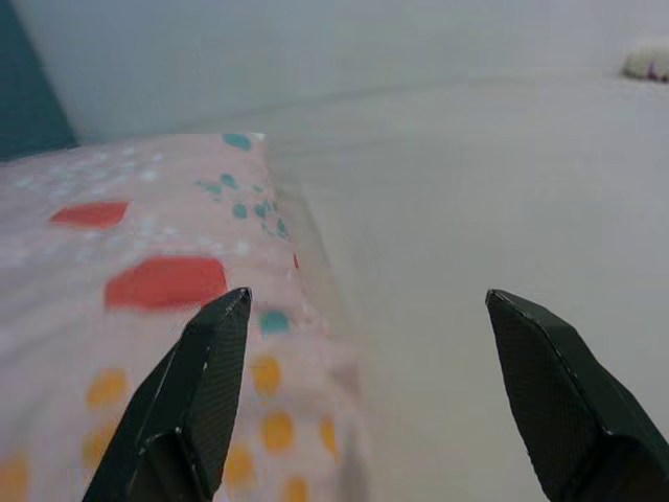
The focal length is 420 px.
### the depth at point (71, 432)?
14.0 cm

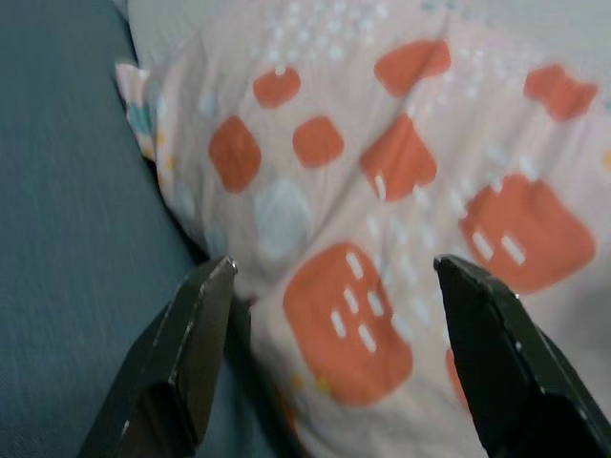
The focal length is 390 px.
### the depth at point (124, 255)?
24.8 cm

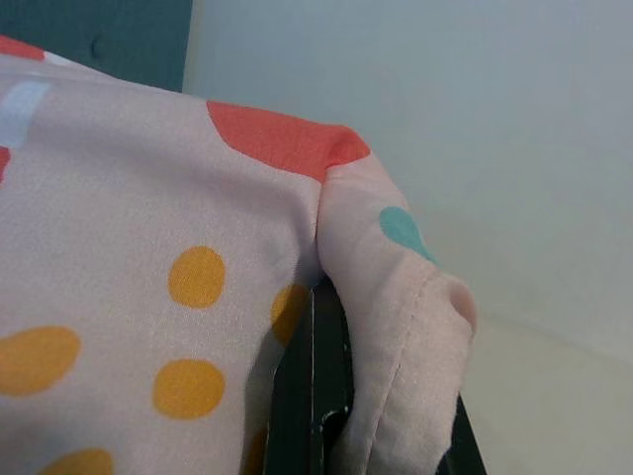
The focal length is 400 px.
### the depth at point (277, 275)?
9.3 cm

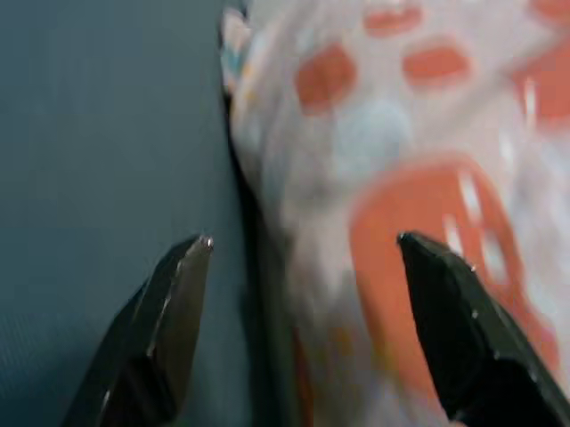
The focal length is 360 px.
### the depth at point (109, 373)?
6.4 cm

